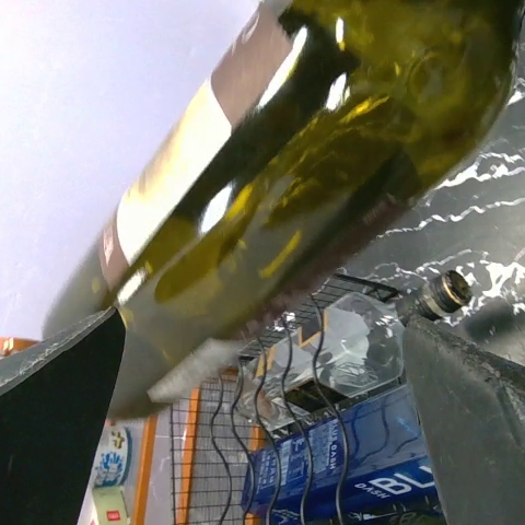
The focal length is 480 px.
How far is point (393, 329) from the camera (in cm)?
38.9
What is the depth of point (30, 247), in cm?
64.2
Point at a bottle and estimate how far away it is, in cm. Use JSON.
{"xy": [351, 98], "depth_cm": 11.2}
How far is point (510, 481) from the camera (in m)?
0.08
